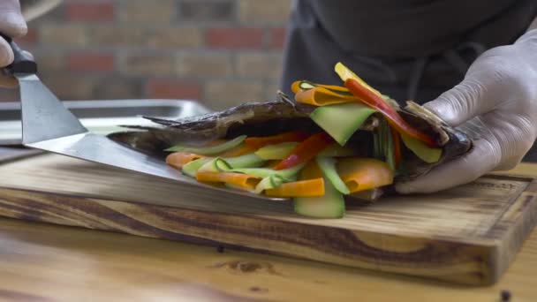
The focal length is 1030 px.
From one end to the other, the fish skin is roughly 29.2 cm.
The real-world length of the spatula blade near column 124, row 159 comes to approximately 22.0 cm.
